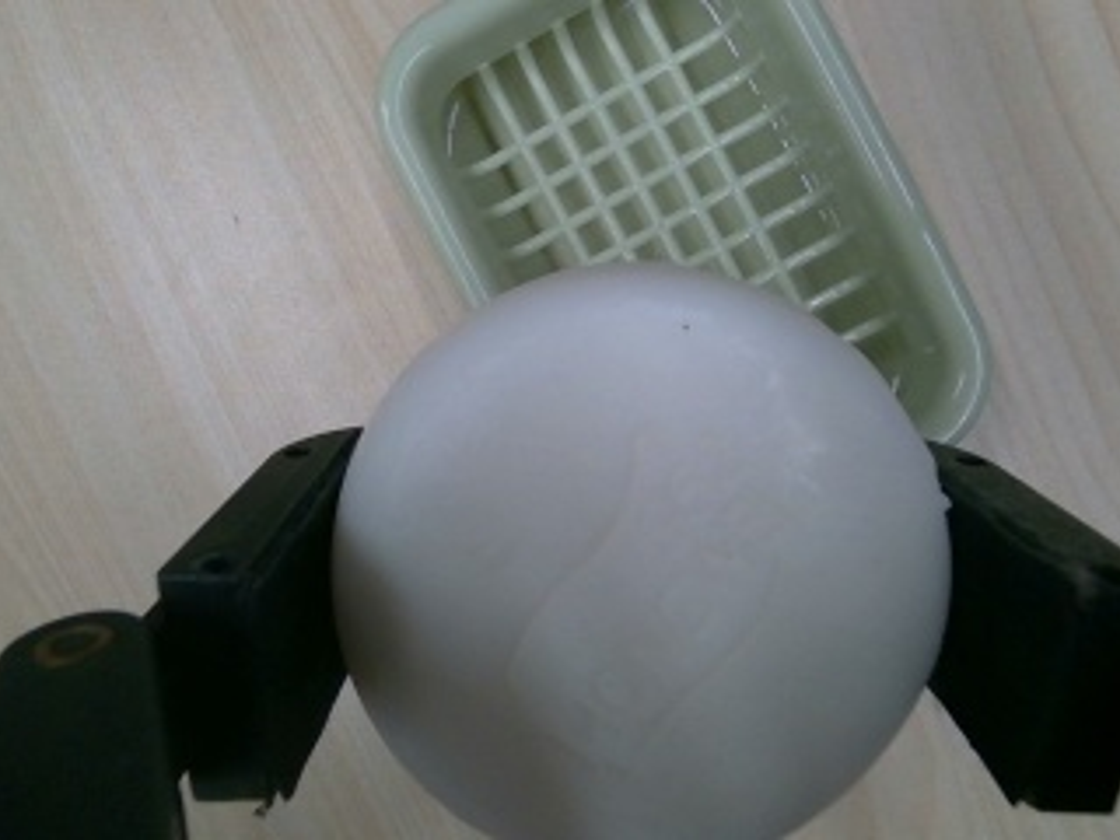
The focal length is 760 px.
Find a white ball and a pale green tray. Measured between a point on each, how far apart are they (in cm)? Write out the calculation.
White ball: at (642, 533), depth ≈ 6.9 cm
Pale green tray: at (614, 131), depth ≈ 16.1 cm
Gap across the image ≈ 7.2 cm
Depth gap = 16.1 - 6.9 = 9.2 cm
Distance = √(gap across the image² + depth gap²) = √(7.2² + 9.2²) = 11.7 cm
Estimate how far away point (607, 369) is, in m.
0.071
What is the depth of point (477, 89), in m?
0.156
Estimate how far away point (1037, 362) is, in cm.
17.0
